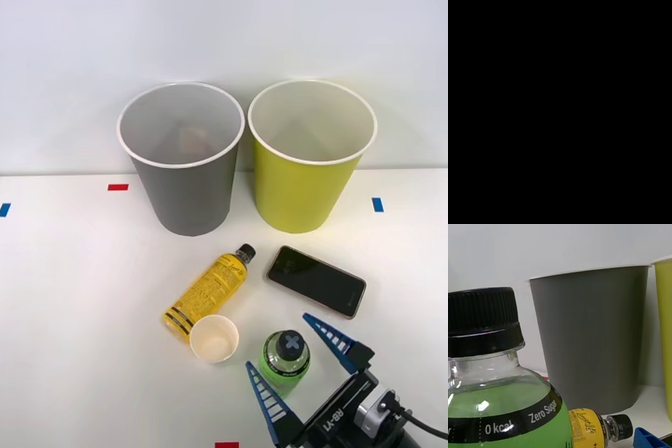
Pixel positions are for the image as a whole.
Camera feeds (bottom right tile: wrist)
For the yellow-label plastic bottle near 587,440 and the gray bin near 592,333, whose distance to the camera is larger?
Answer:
gray bin
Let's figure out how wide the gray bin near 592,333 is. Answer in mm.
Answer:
168
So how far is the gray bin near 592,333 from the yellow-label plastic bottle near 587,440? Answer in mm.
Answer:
162
